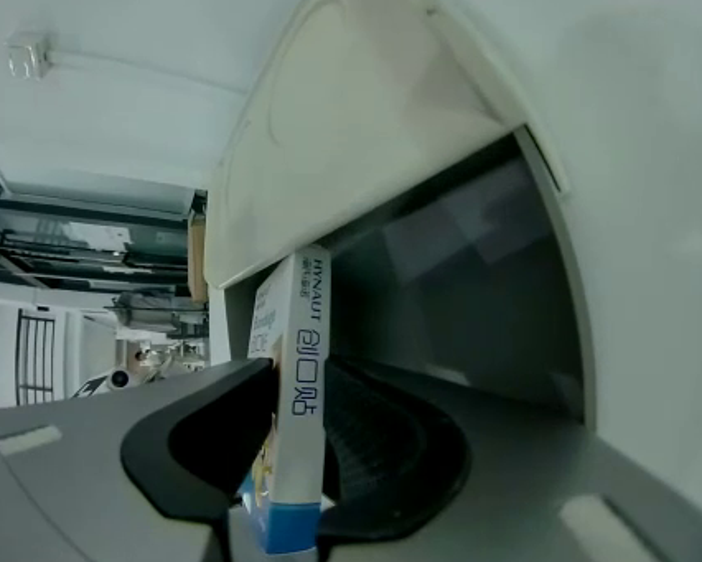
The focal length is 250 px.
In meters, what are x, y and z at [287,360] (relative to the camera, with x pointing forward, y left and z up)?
(0.103, 0.026, -0.034)

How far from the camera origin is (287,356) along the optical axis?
4.04 inches

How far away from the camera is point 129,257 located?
5.405 ft

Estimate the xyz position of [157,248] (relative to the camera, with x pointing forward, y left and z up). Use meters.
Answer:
(1.677, 1.588, 0.227)

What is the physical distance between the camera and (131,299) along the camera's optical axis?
7.594ft

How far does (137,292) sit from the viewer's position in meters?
2.47

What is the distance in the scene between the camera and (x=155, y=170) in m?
0.52

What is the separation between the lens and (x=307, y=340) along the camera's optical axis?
0.11 m

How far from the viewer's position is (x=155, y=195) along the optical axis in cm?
107.5

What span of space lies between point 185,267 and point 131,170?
178.9 cm

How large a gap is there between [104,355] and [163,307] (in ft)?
8.54

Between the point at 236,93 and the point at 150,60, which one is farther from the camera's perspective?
the point at 236,93

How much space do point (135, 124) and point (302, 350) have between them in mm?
657

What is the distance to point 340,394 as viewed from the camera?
98 mm

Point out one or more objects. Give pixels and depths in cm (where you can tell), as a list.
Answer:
- container (477, 267)
- package (299, 366): 10.4 cm

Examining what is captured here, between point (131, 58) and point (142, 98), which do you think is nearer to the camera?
point (131, 58)

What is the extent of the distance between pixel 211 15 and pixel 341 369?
1.728ft

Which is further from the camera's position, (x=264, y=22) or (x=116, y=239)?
(x=116, y=239)
